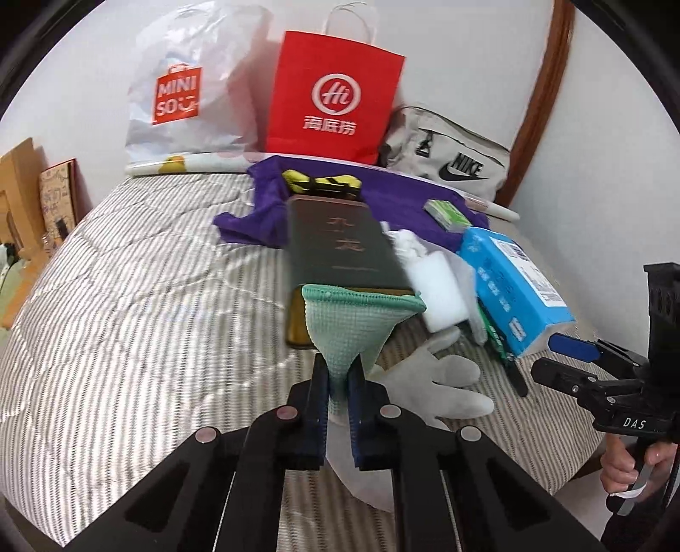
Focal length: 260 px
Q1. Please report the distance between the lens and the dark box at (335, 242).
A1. 17.4cm

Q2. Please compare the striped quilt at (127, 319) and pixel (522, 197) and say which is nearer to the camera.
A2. the striped quilt at (127, 319)

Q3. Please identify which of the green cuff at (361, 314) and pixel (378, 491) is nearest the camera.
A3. the green cuff at (361, 314)

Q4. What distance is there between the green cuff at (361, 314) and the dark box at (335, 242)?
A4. 9.1cm

